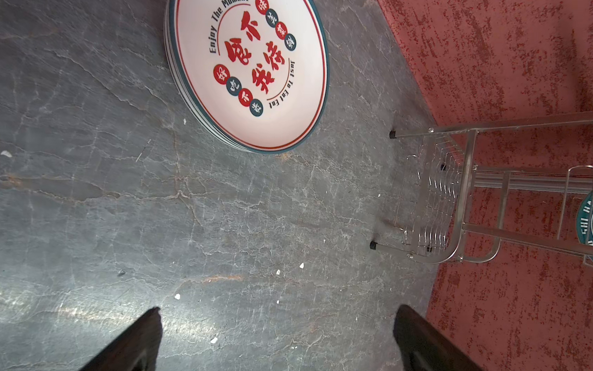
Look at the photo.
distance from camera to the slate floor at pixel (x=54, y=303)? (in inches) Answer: about 7.4 inches
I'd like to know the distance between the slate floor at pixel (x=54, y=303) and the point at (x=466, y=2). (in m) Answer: about 0.690 metres
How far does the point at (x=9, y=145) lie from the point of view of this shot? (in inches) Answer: about 6.4 inches
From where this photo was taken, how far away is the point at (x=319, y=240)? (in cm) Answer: about 40.9 centimetres
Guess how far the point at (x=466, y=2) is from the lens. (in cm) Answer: about 43.8 centimetres
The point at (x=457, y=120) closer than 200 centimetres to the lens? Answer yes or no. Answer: yes
